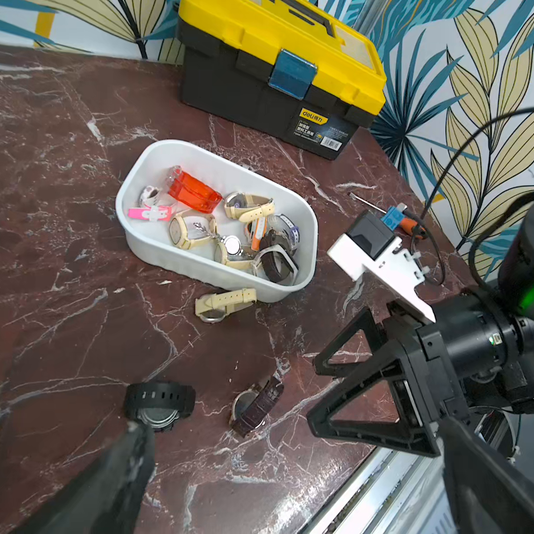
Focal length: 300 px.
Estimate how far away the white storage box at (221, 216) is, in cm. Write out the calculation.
True size ≈ 16.9 cm
Edge pixels: (200, 279), (239, 165)
Size in pixels = √((239 − 200)² + (279 − 165)²) = 120 px
Distance from the camera = focal length × true size / size in pixels = 300 × 16.9 / 120 = 42.2 cm
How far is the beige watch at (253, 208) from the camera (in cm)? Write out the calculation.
True size ≈ 7.6 cm
Edge pixels: (224, 204), (273, 212)
Size in pixels = √((273 − 224)² + (212 − 204)²) = 50 px
Distance from the camera = focal length × true size / size in pixels = 300 × 7.6 / 50 = 45.6 cm
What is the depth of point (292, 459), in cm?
34.0
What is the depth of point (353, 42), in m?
0.558
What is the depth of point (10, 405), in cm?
25.9
